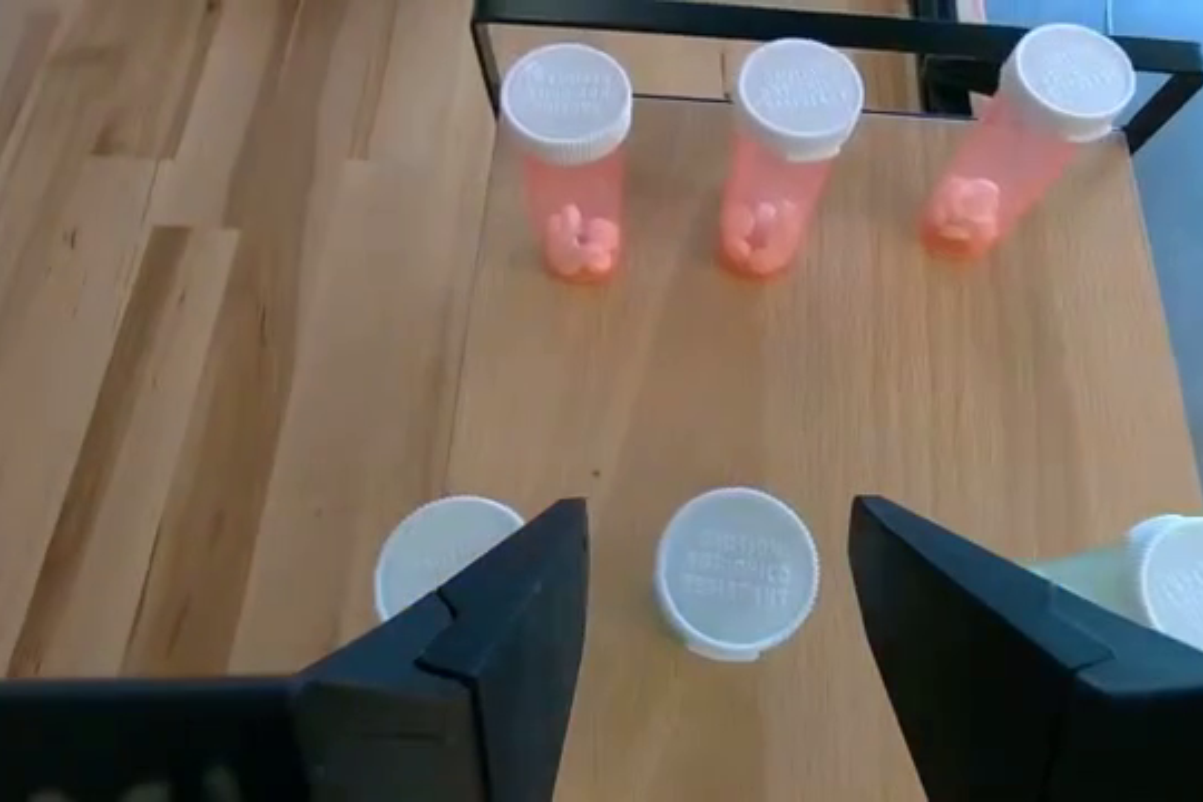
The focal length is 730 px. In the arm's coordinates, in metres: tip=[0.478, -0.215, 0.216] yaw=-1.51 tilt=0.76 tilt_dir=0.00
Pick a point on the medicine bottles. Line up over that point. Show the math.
Medicine bottles: pixel (566, 168)
Where the gripper would land: (725, 535)
Gap right in the image ≈ -0.030 m
Gap up in the image ≈ 0.079 m
Image right, in the arm's axes = (cos(yaw), sin(yaw)) = (cos(-1.51), sin(-1.51)) = (0.061, -0.998)
Image up, in the arm's axes = (-sin(yaw), cos(yaw)) = (0.998, 0.061)
Move = gap right * image right + gap up * image up = -0.030 * (0.061, -0.998) + 0.079 * (0.998, 0.061) = (0.077, 0.035) m
New position = tip + move = (0.478, -0.215) + (0.077, 0.035) = (0.555, -0.180) m
Distance to move = sqrt(0.077^2 + 0.035^2) = 0.085 m
Already lined up (within 0.02 m)? 0.085 >= 0.02, so no
